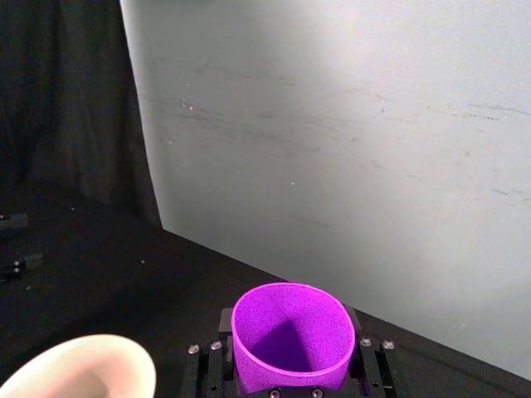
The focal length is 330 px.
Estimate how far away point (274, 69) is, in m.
0.729
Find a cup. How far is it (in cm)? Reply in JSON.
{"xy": [98, 365], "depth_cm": 33.9}
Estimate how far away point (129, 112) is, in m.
0.875
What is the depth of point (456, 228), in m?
0.660
